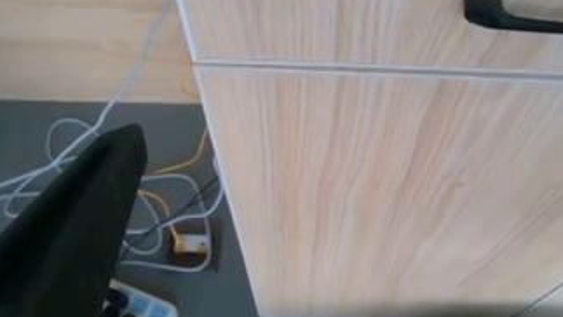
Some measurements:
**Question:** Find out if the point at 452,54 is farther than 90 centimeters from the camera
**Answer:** nope

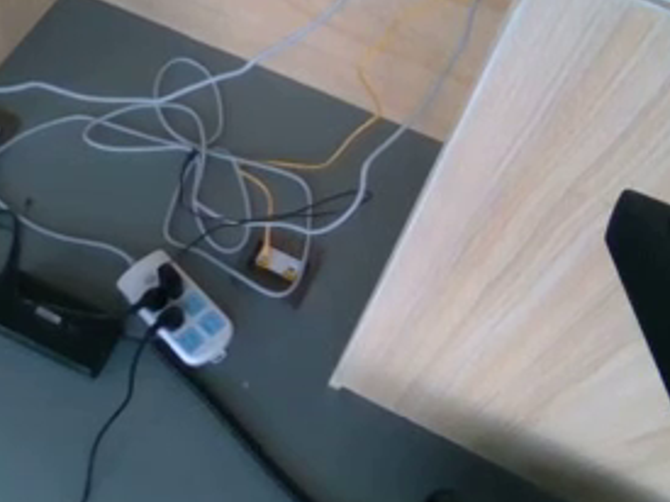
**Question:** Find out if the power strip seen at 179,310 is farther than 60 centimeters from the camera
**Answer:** yep

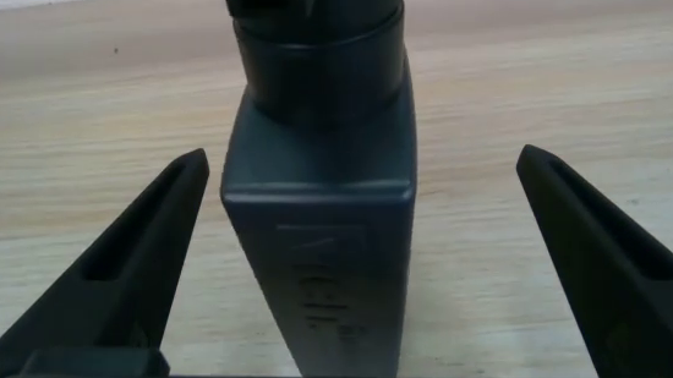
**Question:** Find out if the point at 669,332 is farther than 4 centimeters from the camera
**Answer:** yep

